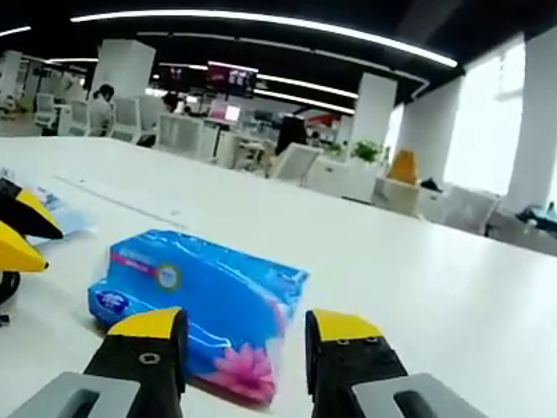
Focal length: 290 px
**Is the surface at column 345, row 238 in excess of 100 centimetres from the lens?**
no

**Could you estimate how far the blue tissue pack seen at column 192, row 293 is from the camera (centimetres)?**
16

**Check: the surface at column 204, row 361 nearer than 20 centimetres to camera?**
yes

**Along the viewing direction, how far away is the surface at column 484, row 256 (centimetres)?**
66

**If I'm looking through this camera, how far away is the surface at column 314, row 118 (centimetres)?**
454

